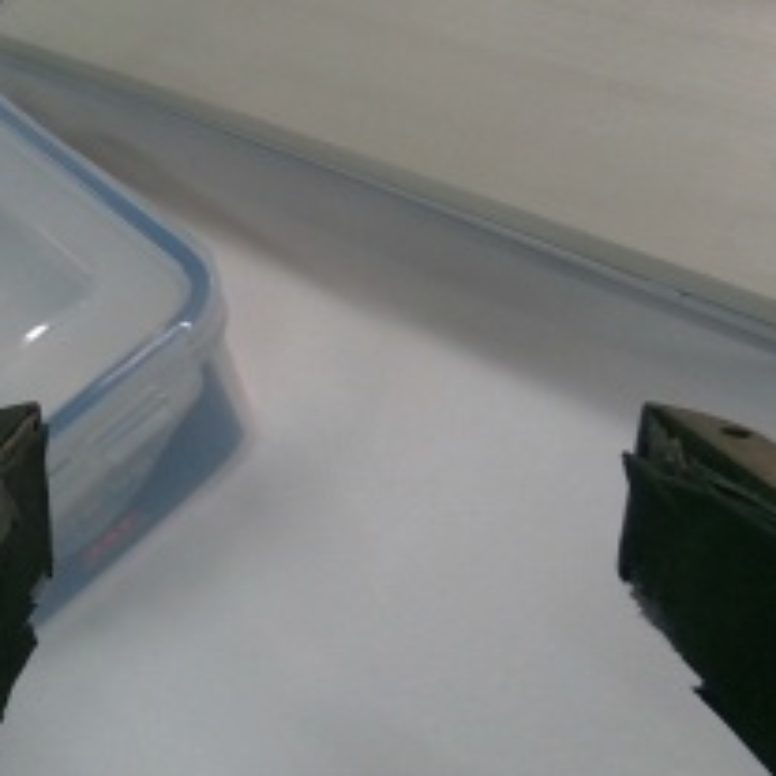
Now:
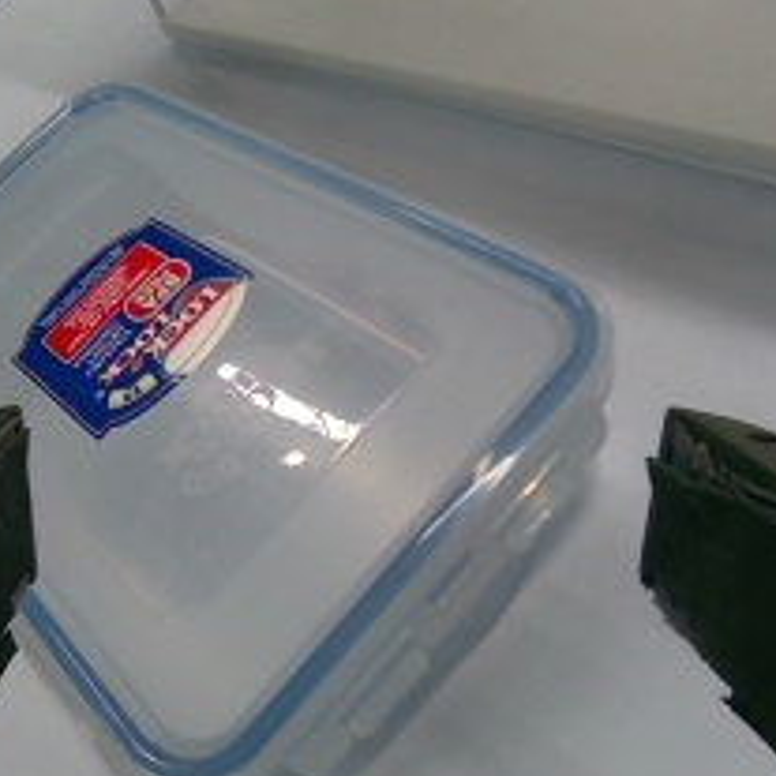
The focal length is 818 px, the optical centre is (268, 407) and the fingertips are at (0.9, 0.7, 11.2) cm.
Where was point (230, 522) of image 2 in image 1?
out of view
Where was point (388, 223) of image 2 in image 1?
[85, 194]
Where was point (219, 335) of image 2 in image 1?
out of view
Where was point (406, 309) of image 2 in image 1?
[76, 262]
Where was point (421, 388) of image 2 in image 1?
[66, 327]
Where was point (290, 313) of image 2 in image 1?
out of view
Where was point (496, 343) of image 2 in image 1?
[133, 293]
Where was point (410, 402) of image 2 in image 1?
[55, 337]
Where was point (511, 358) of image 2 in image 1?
[142, 306]
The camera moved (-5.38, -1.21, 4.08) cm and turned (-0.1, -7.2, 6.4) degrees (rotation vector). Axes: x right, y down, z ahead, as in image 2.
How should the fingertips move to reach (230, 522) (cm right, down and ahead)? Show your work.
Same point in image 1: out of view, so can't triangulate
Estimated depth ≈ 15.7 cm
Right of the camera = (x - centre x) · depth / focal length = (230 - 268) · 15.7 / 818 = -0.7 cm
Down from the camera = (y - centre y) · depth / focal length = (522 - 407) · 15.7 / 818 = 2.2 cm
From the fingertips = (right, down, depth) - fingertips = (-0.7, 2.2, 15.7) - (0.9, 0.7, 11.2) = (-1.6, 1.5, 4.5) cm
Is that point where the fingertips would close? no
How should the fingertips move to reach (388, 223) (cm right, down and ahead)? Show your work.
Same point in image 1: (85, 194)
Lens distortion: small
With the camera's turn undone = (85, 194) rotated by (0.1, 7.2, -6.4) degrees = (168, 213)
Shift in x = 168 - 388 = -220 px
Pixels from centre = 168 - 268 = -100 px
Depth = (focal length · move right - pixels from centre · move ahead) / shift = (818 · (-5.38) - (-100) · 4.08) / (-220) = (-4400.84 - (-408)) / (-220) = -3992.84 / (-220) = 18.1 cm
Right of the camera = (x - centre x) · depth / focal length = (388 - 268) · 18.1 / 818 = 2.7 cm
Down from the camera = (y - centre y) · depth / focal length = (223 - 407) · 18.1 / 818 = -4.1 cm
From the fingertips = (right, down, depth) - fingertips = (2.7, -4.1, 18.1) - (0.9, 0.7, 11.2) = (1.8, -4.8, 6.9) cm
Is that point where the fingertips would close? no
